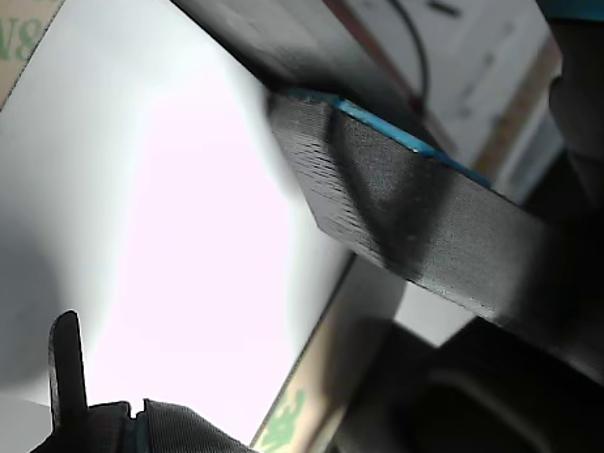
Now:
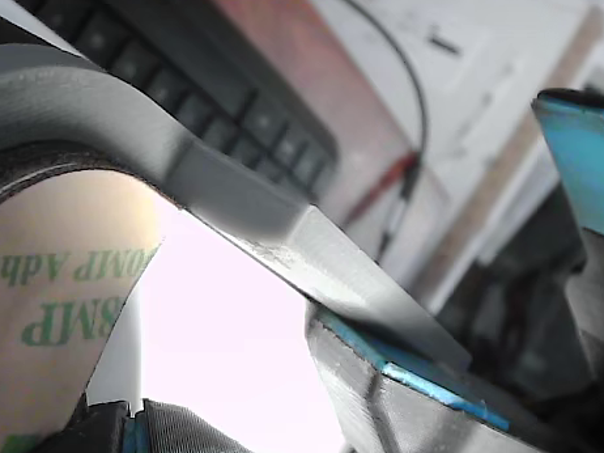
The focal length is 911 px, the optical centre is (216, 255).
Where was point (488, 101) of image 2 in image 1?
[490, 61]
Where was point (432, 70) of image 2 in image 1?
[432, 31]
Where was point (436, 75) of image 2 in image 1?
[435, 36]
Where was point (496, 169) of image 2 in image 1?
[503, 127]
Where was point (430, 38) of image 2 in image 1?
[430, 1]
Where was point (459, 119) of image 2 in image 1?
[463, 80]
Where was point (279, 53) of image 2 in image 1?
out of view
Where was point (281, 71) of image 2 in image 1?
hidden
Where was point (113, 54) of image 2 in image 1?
out of view
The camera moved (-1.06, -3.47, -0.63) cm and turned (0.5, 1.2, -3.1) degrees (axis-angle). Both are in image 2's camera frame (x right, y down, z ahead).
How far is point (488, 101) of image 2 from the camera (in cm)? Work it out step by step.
In image 1: (490, 61)
Lens distortion: too large to triangulate
Estimated depth ≈ 175.4 cm
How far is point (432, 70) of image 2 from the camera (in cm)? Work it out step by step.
In image 1: (432, 31)
Lens distortion: too large to triangulate
Estimated depth ≈ 177.2 cm
